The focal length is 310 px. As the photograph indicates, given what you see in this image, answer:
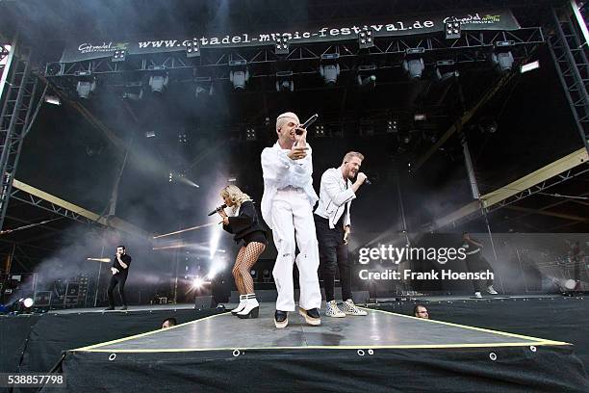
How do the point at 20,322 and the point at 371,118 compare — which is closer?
the point at 20,322

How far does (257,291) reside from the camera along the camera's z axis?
7.85 m

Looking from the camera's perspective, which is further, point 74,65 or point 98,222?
point 98,222

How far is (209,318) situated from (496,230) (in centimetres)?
1456

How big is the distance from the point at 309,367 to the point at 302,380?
0.06 meters

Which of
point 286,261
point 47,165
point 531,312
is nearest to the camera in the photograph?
point 286,261

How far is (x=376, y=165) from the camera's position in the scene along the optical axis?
13.4 meters

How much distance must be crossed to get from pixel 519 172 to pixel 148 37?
11481mm

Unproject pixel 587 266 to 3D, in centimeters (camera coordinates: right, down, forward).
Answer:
(787, 187, 845)

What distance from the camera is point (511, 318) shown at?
15.7 ft

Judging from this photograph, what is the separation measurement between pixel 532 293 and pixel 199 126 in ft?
35.5

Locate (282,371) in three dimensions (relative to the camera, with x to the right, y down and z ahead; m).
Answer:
(-0.05, 0.73, 1.31)

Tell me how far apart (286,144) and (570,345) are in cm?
201

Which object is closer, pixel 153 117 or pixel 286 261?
pixel 286 261

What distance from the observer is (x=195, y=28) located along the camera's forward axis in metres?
7.65

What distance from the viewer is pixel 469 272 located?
8219 millimetres

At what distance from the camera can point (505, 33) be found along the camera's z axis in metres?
7.23

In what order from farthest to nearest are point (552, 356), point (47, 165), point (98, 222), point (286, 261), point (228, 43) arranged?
point (98, 222)
point (47, 165)
point (228, 43)
point (286, 261)
point (552, 356)

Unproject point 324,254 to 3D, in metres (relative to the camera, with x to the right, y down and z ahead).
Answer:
(0.34, 0.65, 3.50)

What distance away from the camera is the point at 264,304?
6.04 metres

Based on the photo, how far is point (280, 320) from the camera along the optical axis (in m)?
2.27

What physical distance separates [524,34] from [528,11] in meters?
0.48

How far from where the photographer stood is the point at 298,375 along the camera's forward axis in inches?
51.6
